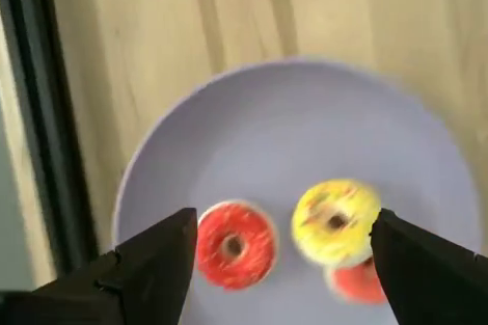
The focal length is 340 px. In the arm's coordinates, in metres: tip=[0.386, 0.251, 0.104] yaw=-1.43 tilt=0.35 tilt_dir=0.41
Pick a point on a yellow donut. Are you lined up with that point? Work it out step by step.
Yellow donut: at (335, 220)
Going straight down, the gripper lands at: (292, 200)
Gap right in the image ≈ 0.022 m
Gap up in the image ≈ -0.008 m
Image right, in the arm's axes = (cos(yaw), sin(yaw)) = (cos(-1.43), sin(-1.43)) = (0.140, -0.990)
Image up, in the arm's axes = (-sin(yaw), cos(yaw)) = (0.990, 0.140)
Move = gap right · image right + gap up · image up = 0.022 · (0.140, -0.990) + (-0.008) · (0.990, 0.140) = (-0.005, -0.023) m
Goal = tip + move = (0.386, 0.251) + (-0.005, -0.023) = (0.381, 0.228) m
Distance to move = √((-0.005)² + (-0.023)²) = 0.024 m
Lined up (within 0.02 m)? 0.024 ≥ 0.02, so no
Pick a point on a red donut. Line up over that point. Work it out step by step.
Red donut: at (357, 281)
Going straight down, the gripper lands at: (292, 200)
Gap right in the image ≈ 0.035 m
Gap up in the image ≈ -0.041 m
Image right, in the arm's axes = (cos(yaw), sin(yaw)) = (cos(-1.43), sin(-1.43)) = (0.140, -0.990)
Image up, in the arm's axes = (-sin(yaw), cos(yaw)) = (0.990, 0.140)
Move = gap right · image right + gap up · image up = 0.035 · (0.140, -0.990) + (-0.041) · (0.990, 0.140) = (-0.036, -0.040) m
Goal = tip + move = (0.386, 0.251) + (-0.036, -0.040) = (0.350, 0.211) m
Distance to move = √((-0.036)² + (-0.040)²) = 0.054 m
Lined up already (within 0.02 m)? 0.054 ≥ 0.02, so no
